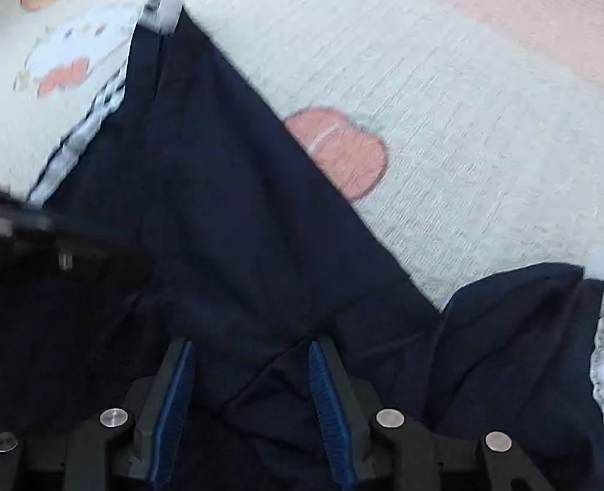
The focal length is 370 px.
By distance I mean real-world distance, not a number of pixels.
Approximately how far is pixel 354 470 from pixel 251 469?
2.84 inches

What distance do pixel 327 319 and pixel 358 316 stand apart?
0.44 inches

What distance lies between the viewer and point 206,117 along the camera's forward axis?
174 millimetres

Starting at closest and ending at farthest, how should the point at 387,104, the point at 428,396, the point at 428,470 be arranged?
the point at 428,470
the point at 428,396
the point at 387,104

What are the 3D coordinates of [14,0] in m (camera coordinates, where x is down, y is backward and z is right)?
(-0.299, -0.269, -0.322)

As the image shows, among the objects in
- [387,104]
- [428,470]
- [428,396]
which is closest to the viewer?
[428,470]

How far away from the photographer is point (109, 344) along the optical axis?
0.131 meters

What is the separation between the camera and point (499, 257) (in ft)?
0.482

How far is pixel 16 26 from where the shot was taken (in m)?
0.251

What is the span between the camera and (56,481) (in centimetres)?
5.4

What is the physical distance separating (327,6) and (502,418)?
0.797 ft

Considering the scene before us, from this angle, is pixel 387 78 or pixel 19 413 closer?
pixel 19 413

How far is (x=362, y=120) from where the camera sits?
0.176m

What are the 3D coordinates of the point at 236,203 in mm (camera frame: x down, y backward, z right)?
(-17, -151, -26)

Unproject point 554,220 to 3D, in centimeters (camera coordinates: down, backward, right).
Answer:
(-1.3, -14.9, 12.2)

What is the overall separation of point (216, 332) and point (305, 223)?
53mm

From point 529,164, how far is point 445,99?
54 millimetres

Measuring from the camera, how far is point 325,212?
0.147 m

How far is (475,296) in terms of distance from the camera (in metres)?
0.129

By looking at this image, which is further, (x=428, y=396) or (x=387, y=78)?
(x=387, y=78)

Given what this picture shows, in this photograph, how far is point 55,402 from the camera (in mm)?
123

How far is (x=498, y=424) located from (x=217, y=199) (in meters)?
0.140

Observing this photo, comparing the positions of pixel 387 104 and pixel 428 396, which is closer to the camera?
pixel 428 396
